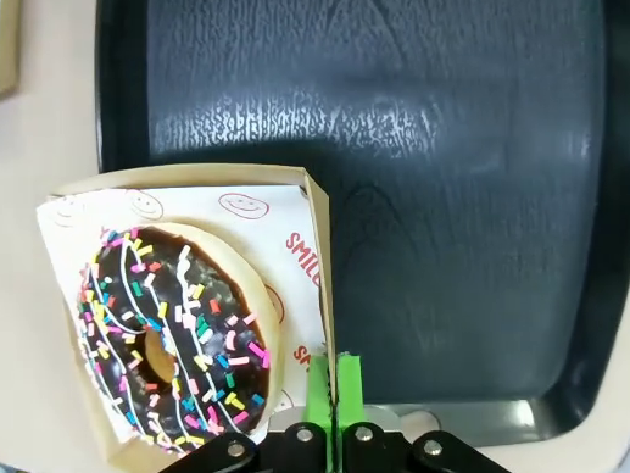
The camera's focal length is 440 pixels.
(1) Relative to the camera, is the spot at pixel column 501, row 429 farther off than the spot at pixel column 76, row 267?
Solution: Yes.
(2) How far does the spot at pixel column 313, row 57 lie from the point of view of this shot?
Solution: 0.206 m.
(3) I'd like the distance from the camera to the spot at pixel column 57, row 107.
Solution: 0.222 m.
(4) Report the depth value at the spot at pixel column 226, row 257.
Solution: 0.138 m.
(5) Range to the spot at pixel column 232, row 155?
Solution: 0.221 m.
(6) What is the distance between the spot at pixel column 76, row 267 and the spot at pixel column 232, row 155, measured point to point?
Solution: 0.099 m.
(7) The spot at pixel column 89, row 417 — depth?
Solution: 0.278 m.
